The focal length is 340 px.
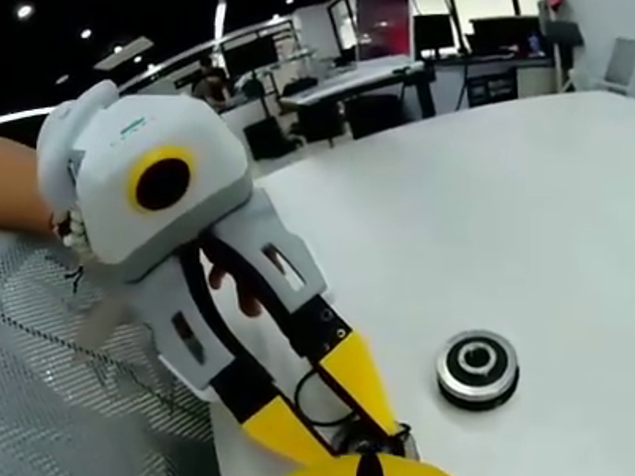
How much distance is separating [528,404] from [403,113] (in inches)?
83.68

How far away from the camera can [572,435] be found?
0.103m

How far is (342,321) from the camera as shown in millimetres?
138

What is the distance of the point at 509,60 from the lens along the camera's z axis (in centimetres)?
163.2

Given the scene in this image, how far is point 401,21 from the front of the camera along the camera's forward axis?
55.7cm

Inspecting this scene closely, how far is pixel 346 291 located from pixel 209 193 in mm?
144

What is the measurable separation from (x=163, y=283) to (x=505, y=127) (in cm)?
54.9

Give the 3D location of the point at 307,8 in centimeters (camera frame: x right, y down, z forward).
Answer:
(-30.4, -363.2, 439.0)

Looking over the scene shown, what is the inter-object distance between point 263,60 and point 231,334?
359.5 cm

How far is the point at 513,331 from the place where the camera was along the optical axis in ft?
0.551

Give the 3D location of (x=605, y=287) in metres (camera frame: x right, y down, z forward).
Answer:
(0.195, 0.026, 0.166)

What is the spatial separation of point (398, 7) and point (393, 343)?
0.658 meters

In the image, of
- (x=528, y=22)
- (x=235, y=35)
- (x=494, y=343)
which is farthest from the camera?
(x=235, y=35)

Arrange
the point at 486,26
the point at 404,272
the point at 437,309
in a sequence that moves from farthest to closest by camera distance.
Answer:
the point at 486,26
the point at 404,272
the point at 437,309

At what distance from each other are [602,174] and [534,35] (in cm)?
229.5

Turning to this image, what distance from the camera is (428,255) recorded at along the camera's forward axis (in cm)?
25.4

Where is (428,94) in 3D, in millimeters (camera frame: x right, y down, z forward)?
(247, -353, 718)

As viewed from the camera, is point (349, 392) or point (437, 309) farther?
point (437, 309)

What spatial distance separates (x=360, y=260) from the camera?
0.276 metres

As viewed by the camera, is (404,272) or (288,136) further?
(288,136)

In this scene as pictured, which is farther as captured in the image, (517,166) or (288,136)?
(288,136)

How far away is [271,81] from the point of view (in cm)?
379.1

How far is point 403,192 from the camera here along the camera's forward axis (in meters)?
0.361
